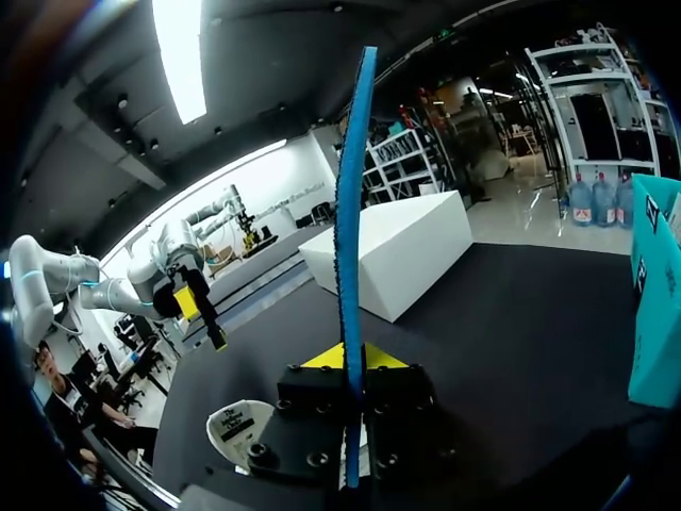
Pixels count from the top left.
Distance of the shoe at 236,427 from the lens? about 0.125 m
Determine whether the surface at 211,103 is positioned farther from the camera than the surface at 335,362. yes
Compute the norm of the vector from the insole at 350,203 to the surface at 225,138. about 5.225 m
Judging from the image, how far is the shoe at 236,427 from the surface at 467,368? about 0.266 m
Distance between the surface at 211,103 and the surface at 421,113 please about 3.416 m
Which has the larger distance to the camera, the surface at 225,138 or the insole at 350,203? the surface at 225,138
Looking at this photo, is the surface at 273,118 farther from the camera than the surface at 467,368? yes
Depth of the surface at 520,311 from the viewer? about 0.265 m
